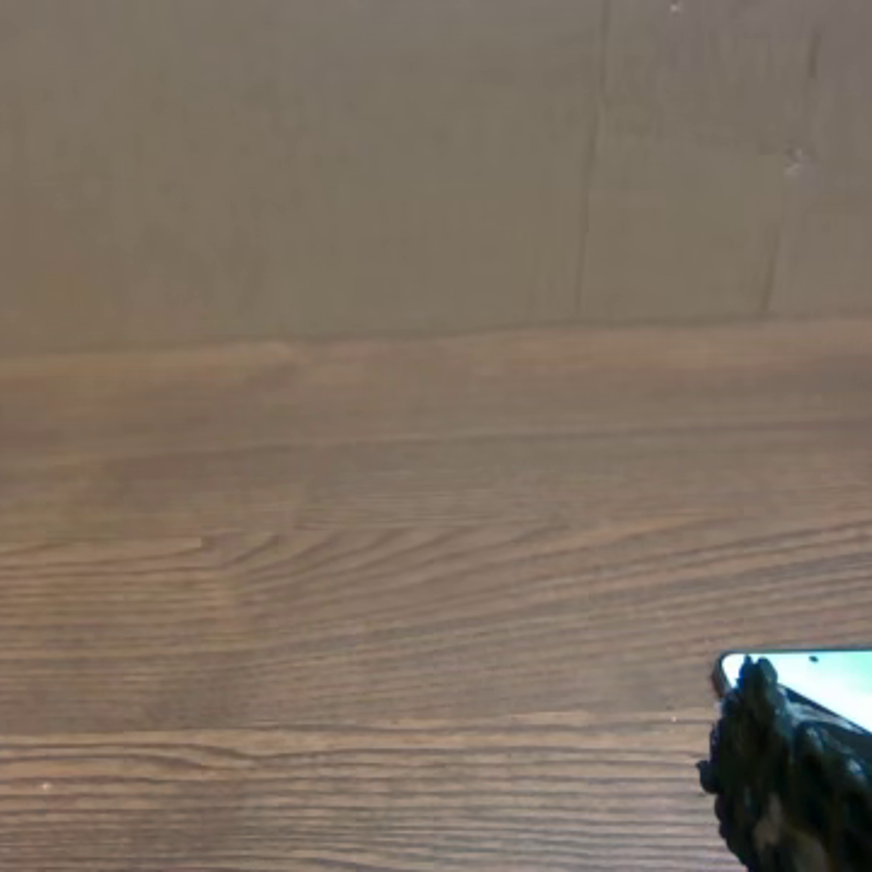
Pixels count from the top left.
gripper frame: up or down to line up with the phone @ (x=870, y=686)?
Down.
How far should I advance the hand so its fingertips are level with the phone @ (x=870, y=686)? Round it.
15 cm.
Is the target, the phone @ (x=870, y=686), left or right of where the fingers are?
Right.
